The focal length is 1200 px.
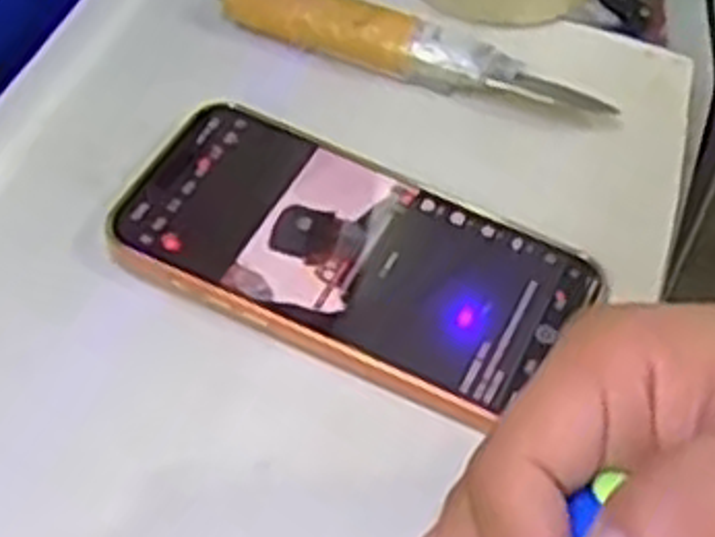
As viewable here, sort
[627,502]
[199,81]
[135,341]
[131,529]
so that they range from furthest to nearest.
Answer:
1. [199,81]
2. [135,341]
3. [131,529]
4. [627,502]

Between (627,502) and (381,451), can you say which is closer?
(627,502)

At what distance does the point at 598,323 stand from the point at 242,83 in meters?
0.254

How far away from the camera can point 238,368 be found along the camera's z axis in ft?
1.298

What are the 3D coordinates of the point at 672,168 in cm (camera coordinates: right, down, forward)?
(12.4, -3.9, 46.3)

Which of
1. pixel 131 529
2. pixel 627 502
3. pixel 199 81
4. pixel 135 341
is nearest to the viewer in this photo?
pixel 627 502

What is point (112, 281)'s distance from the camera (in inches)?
16.29

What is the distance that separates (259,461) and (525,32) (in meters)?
0.221

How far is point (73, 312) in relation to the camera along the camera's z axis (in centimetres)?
40.8

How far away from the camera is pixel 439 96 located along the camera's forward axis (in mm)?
477

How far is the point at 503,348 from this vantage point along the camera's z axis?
0.398 meters

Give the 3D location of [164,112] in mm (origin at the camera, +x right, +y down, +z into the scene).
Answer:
(-74, -60, 465)

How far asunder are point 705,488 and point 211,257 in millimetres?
224

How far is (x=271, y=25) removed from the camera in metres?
0.485

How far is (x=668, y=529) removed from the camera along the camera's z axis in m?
0.221

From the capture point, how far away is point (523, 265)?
41.8 cm

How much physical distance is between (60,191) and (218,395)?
99 millimetres

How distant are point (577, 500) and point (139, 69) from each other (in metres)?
0.290

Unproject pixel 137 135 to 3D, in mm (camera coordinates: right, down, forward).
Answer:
(-83, -50, 454)

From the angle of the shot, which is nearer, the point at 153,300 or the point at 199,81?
the point at 153,300

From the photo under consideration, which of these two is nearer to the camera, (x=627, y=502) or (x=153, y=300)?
(x=627, y=502)

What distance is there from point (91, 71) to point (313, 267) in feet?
0.430

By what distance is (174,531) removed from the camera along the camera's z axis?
363 mm
